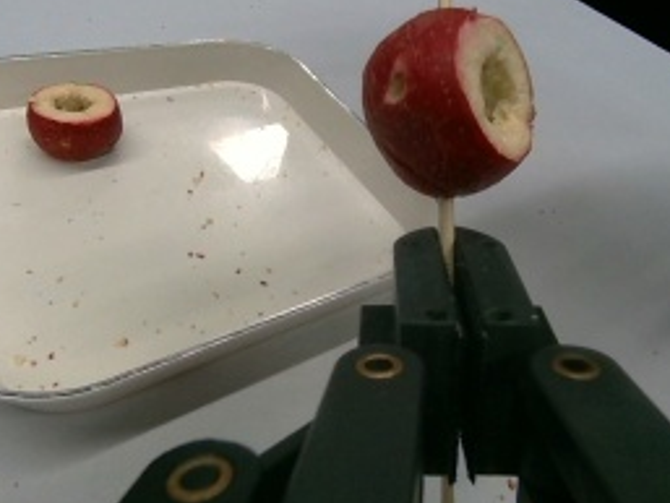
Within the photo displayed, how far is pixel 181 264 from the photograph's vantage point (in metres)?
0.18

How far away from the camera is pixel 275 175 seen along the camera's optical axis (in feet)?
0.73

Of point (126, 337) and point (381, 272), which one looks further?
point (381, 272)

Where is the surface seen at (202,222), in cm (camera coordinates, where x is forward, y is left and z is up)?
(19.7, 4.4, 1.0)

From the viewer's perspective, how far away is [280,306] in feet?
0.58

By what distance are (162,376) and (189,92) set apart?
14.9 cm

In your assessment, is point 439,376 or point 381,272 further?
point 381,272

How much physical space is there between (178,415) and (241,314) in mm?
35

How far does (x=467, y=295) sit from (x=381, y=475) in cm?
3.9

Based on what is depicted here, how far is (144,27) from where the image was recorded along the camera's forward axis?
0.29 metres

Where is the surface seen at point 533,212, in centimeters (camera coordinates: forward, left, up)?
(23.8, -8.6, 1.7)

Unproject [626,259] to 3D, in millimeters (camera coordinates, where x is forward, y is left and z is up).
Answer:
(226, -122, -3)

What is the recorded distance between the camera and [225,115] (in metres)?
0.24

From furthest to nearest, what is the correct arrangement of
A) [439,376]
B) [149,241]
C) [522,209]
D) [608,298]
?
[522,209] > [608,298] > [149,241] > [439,376]

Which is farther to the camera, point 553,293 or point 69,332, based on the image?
point 553,293

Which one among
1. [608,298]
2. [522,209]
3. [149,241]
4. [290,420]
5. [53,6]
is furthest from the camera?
[53,6]

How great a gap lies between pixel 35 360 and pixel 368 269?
101 millimetres

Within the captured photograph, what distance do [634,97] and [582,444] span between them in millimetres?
352

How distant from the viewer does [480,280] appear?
8.6 cm

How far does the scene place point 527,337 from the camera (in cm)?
7.4

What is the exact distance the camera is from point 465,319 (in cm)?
8.5

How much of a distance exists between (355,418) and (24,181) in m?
0.18

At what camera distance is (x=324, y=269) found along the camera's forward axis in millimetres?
191
